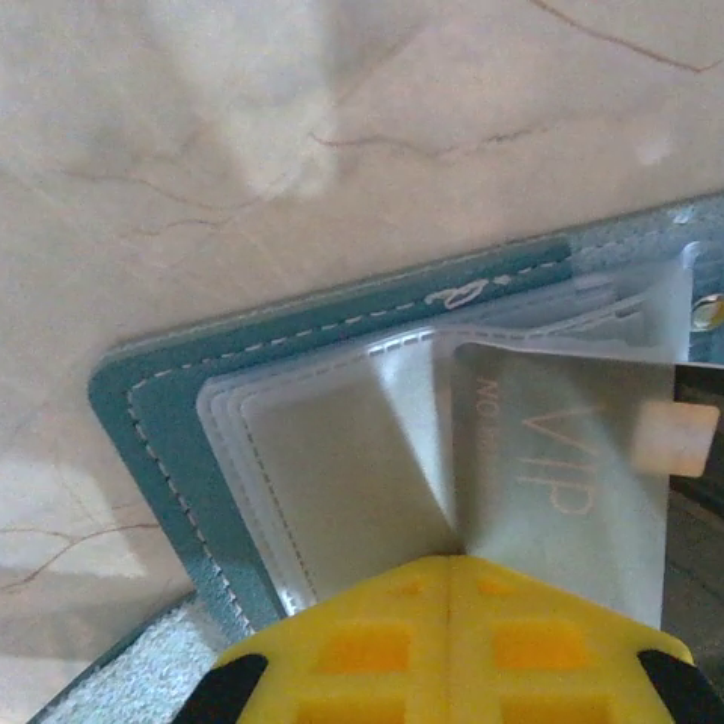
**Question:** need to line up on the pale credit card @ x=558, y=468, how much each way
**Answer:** Adjust 1.5 cm to the right and 2.4 cm up.

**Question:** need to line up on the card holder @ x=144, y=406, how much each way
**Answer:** Adjust 3.6 cm to the left and 3.8 cm up.

